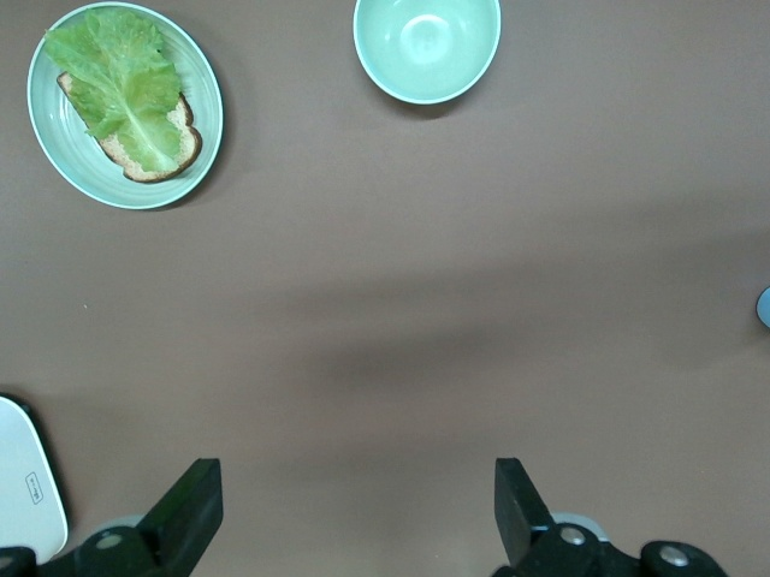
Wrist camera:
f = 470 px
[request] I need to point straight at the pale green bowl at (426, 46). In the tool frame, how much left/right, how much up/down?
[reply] You'd move 4.8 centimetres to the right and 28.3 centimetres up.
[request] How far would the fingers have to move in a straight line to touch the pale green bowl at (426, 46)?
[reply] 43.6 centimetres in a straight line.
